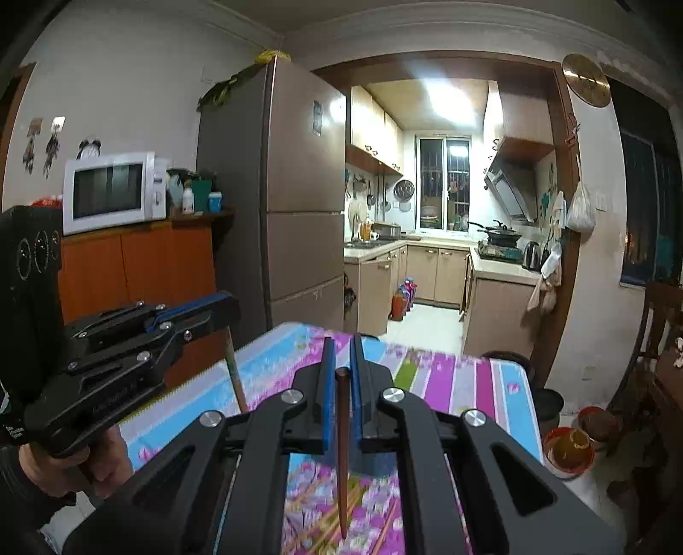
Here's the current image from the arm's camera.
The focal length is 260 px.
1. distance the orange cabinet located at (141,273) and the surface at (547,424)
around 1.976m
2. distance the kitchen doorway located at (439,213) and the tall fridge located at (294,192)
around 2.867m
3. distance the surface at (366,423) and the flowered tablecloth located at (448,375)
around 0.596m
